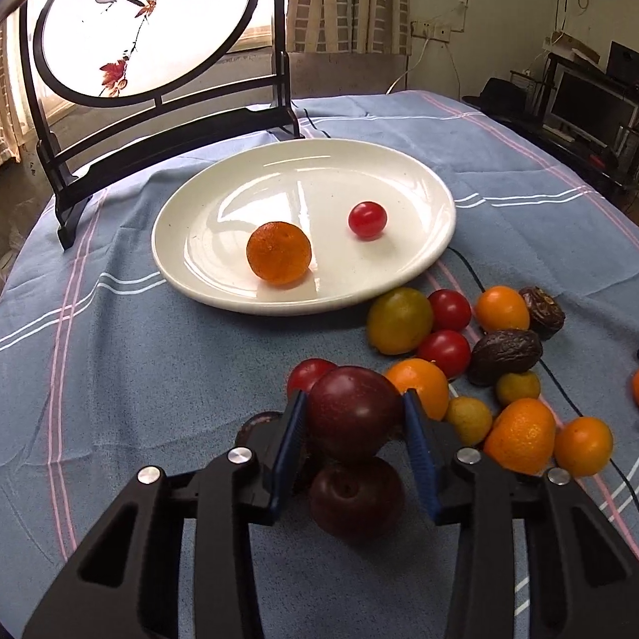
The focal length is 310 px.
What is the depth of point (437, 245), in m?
0.197
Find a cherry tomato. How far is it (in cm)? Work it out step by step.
Pixel: (368, 219)
Edge pixels: (358, 239), (376, 202)
Span in the image = √((376 - 358)² + (239 - 202)²) = 41 px
Real span ≈ 3.2 cm
Depth = focal length × real span / span in the image = 310 × 3.2 / 41 = 24.2 cm
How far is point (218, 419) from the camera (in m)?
0.154
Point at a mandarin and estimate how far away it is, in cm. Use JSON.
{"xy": [279, 253], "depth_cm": 18.6}
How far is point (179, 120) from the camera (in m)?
0.760
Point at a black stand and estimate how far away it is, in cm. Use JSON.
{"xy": [173, 128], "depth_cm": 30.0}
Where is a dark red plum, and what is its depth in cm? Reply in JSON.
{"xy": [353, 418], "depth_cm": 10.5}
